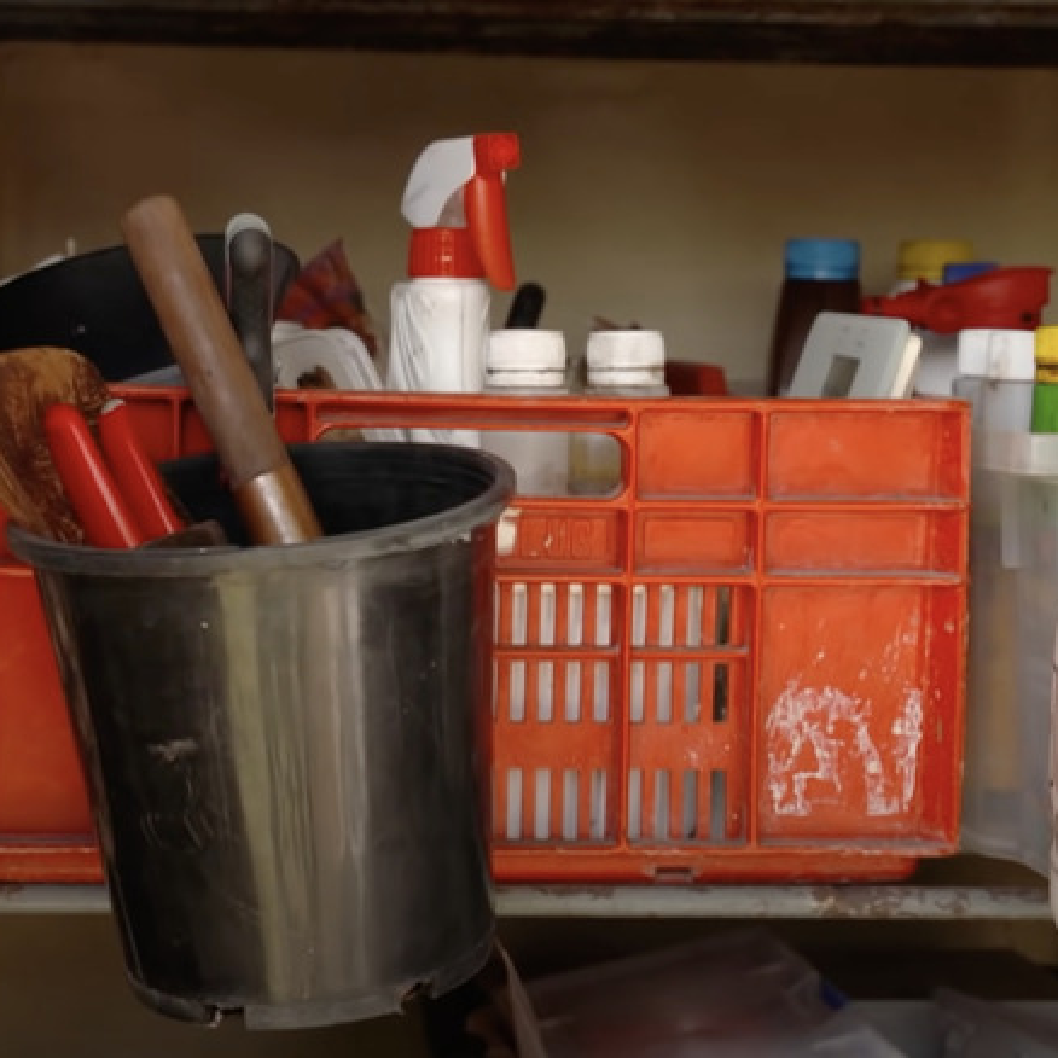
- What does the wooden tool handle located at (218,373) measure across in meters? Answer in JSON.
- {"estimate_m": 0.03}
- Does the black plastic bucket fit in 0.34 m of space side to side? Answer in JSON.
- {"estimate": true}
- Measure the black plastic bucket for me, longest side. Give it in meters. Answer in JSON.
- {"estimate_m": 0.25}
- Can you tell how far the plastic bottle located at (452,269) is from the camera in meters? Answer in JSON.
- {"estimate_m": 1.30}
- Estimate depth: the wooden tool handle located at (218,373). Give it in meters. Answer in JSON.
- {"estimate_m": 1.13}
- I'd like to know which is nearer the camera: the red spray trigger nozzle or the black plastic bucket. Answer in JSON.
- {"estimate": "black plastic bucket"}
